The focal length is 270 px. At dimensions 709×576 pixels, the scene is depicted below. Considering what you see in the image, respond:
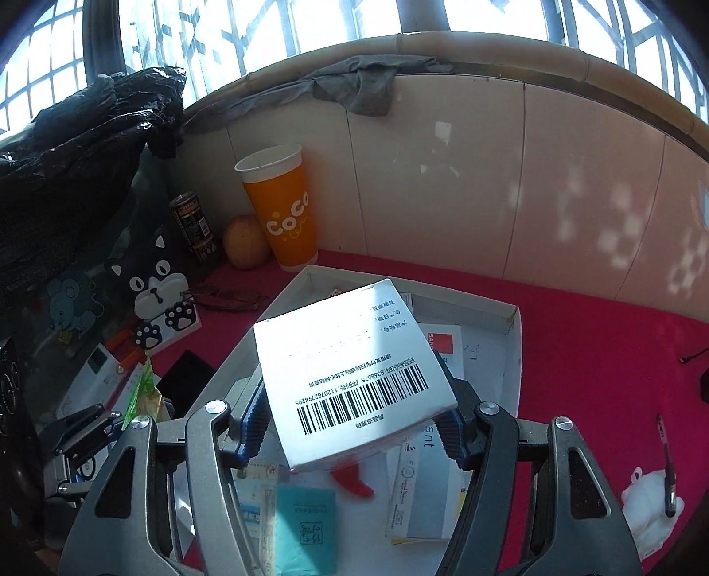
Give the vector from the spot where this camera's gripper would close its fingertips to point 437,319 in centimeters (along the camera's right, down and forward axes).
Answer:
(9.4, -0.4, 16.1)

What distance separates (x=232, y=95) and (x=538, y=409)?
0.542m

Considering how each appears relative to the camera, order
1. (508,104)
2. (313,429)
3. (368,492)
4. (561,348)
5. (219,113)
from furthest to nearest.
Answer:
(219,113) → (561,348) → (508,104) → (368,492) → (313,429)

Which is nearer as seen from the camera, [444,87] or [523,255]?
[444,87]

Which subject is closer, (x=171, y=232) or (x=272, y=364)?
(x=272, y=364)

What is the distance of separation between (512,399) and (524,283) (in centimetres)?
19.6

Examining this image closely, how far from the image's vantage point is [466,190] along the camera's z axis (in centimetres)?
27.8

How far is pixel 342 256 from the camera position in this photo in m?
0.406

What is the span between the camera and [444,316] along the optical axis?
0.936 feet

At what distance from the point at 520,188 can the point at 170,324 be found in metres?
0.461

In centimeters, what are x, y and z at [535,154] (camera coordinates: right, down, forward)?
(19.4, -14.3, 21.4)

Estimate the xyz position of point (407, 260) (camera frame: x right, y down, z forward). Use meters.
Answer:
(0.079, -0.041, 0.376)

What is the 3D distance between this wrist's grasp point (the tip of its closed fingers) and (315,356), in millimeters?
58

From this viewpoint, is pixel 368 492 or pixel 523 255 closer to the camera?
pixel 368 492

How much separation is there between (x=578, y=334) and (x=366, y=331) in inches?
12.29

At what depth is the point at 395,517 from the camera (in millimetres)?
118

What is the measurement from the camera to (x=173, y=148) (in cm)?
34.9

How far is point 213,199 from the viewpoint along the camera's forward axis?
43.4cm

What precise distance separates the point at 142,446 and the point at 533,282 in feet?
1.325

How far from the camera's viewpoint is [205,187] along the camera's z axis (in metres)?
0.424

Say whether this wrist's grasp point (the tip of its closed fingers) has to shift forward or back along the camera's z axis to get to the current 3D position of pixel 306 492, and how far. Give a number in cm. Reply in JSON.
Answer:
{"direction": "forward", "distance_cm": 1.9}

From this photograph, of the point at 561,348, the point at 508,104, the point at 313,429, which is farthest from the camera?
the point at 561,348

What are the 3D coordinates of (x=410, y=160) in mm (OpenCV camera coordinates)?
(67, -147, 280)

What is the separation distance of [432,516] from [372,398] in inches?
4.84

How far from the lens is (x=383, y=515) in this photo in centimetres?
15.4

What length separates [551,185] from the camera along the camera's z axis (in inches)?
8.89

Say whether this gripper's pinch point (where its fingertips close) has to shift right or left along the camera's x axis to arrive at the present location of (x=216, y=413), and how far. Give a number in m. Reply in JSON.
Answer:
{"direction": "left", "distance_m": 0.042}
